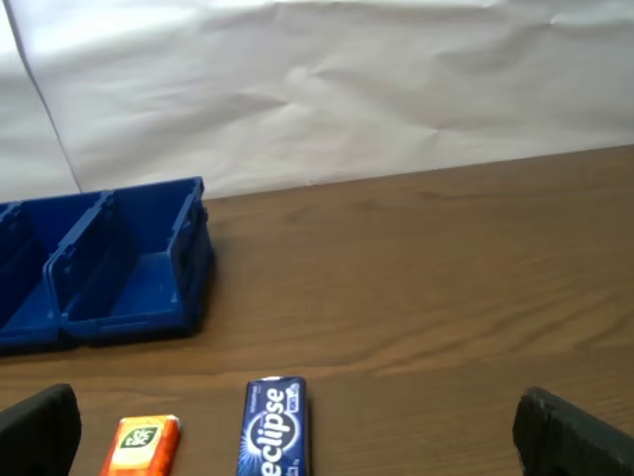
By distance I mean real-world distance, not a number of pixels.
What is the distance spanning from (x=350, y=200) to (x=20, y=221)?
1.203 ft

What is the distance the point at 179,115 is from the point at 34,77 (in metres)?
0.171

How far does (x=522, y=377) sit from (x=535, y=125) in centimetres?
41.1

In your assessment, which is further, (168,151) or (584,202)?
(168,151)

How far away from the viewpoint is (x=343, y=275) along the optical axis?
437 mm

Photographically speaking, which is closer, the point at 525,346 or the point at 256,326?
the point at 525,346

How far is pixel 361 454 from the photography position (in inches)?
10.73

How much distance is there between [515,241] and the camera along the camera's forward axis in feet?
1.503

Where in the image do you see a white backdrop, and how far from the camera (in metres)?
(346, 74), 0.557 metres

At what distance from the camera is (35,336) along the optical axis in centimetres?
35.8

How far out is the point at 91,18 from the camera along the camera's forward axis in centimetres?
50.3

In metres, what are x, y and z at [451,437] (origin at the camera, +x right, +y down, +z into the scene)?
(0.081, 0.121, 0.276)

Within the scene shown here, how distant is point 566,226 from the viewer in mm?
472

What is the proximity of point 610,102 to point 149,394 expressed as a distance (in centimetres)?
64.0

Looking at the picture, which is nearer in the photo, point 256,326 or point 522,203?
point 256,326

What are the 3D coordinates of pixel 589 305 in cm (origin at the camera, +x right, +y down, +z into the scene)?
(21.5, 5.4, 36.6)

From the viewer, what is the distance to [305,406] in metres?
0.281

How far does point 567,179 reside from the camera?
1.848ft
